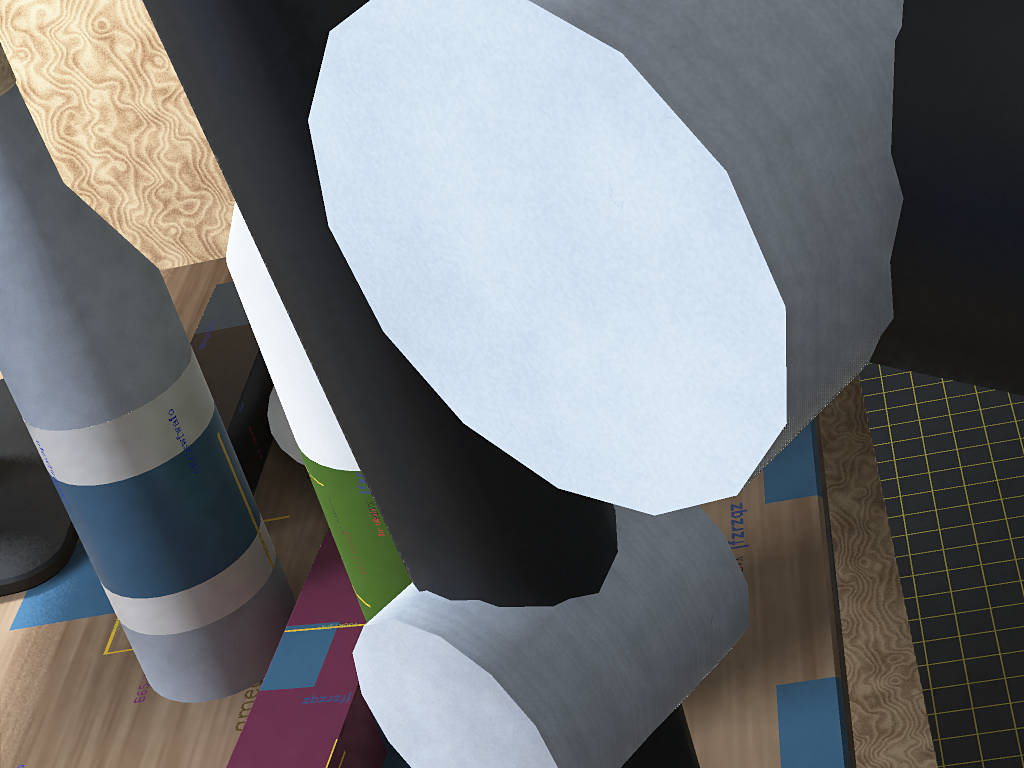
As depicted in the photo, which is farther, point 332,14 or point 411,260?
point 332,14

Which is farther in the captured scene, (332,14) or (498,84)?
(332,14)

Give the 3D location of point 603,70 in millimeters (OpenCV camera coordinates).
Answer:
(11, -37, 226)

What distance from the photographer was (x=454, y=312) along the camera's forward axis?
27.4 centimetres

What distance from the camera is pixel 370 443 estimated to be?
52.0 cm

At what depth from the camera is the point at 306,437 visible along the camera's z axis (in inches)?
27.24

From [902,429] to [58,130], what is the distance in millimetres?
1413

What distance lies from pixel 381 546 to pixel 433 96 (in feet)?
1.53

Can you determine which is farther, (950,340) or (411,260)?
(411,260)

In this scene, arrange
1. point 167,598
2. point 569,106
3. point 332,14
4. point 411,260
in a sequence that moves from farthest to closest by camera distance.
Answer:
1. point 167,598
2. point 332,14
3. point 411,260
4. point 569,106

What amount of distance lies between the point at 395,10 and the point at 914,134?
6.8 centimetres

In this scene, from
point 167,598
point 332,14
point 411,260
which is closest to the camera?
point 411,260

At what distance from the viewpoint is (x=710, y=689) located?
0.77 meters

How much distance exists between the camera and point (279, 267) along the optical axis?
19.72 inches

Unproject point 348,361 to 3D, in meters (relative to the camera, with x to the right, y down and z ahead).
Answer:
(-0.043, -0.006, 0.505)

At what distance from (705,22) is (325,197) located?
0.07m

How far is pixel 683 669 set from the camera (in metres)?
0.56

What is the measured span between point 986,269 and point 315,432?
462 millimetres

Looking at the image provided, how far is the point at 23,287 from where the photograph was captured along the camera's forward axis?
2.481ft

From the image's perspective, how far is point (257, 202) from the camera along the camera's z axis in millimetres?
490

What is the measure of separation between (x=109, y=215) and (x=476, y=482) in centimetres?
95.3

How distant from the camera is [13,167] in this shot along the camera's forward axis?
0.74 metres

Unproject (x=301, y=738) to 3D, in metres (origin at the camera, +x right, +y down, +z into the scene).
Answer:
(-0.083, 0.139, 0.753)
